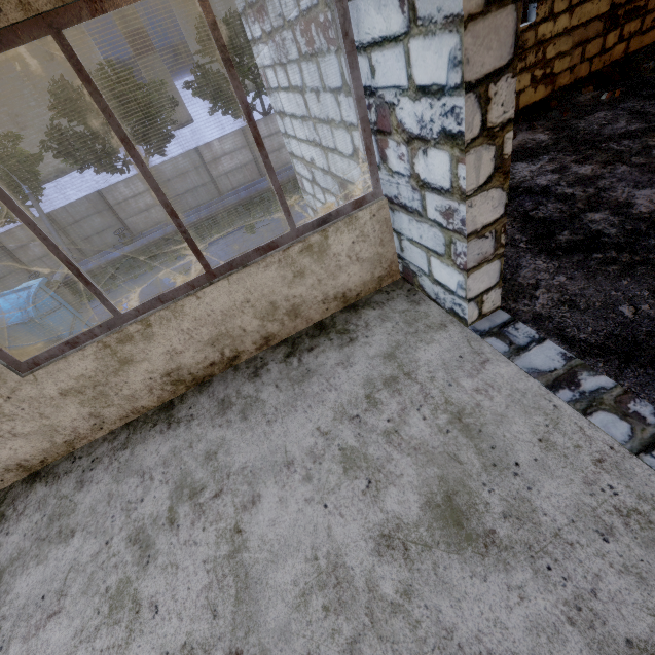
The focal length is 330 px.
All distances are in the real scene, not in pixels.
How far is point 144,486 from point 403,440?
185cm

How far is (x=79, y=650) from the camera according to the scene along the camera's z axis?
173cm

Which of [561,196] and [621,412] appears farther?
[561,196]

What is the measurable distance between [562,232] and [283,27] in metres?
3.05

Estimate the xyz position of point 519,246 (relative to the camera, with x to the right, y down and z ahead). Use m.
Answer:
(1.74, -0.74, 2.98)

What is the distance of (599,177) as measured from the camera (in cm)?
339

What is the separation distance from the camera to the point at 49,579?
6.74 feet

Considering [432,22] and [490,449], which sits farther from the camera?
[490,449]

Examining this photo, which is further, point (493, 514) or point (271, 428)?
point (271, 428)

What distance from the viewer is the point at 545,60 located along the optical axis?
513 cm

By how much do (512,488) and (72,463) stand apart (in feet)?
10.6

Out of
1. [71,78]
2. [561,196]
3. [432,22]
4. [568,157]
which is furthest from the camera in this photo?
[71,78]

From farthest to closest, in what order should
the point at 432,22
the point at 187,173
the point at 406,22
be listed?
the point at 187,173, the point at 406,22, the point at 432,22

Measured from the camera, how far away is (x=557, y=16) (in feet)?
15.9

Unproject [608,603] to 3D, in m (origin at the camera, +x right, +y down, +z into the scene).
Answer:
(1.12, 1.10, 1.31)

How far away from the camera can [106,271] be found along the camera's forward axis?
19.2 metres

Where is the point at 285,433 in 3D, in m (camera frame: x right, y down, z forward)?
(-0.30, 0.74, 2.31)

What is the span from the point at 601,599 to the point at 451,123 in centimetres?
220

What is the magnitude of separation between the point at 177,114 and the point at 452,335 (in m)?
80.0

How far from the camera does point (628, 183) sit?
317cm

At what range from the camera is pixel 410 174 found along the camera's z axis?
7.22ft

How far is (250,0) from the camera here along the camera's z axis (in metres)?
3.24

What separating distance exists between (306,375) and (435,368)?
3.22ft
